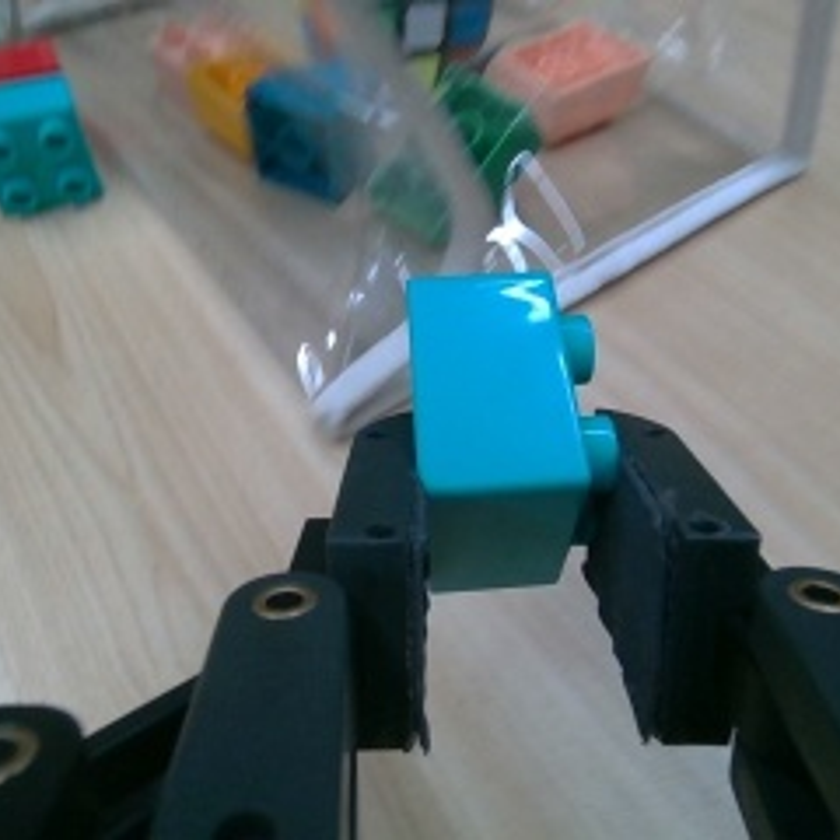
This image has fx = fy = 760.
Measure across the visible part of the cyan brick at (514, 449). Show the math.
Physical size ≈ 4.2 cm
Edge pixels: (504, 276), (522, 587)
Size in pixels = √((522 - 504)² + (587 - 276)²) = 312 px
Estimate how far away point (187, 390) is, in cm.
19.9
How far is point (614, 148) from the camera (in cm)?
27.5
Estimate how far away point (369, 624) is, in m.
0.073
